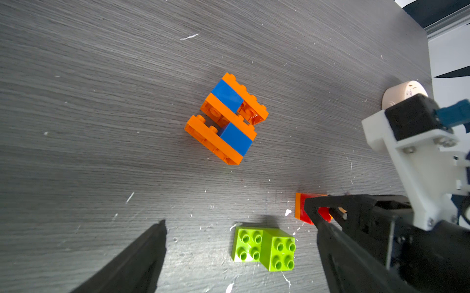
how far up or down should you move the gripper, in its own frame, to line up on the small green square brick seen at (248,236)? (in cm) Shift 8 cm down.
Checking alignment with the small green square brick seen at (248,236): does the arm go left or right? Should be right.
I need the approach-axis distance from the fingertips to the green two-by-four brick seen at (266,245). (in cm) Close to 5 cm.
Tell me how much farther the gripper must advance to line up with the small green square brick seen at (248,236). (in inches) Around 2 in forward.
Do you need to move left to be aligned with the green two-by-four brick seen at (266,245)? No
